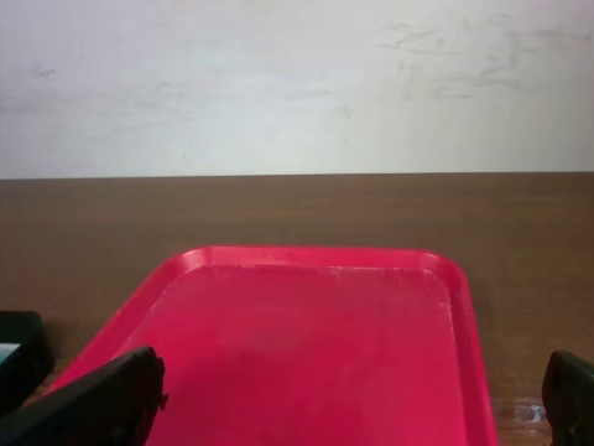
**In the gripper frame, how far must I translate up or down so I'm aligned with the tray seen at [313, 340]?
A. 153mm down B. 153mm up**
A

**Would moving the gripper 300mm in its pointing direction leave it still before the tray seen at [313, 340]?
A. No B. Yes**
A

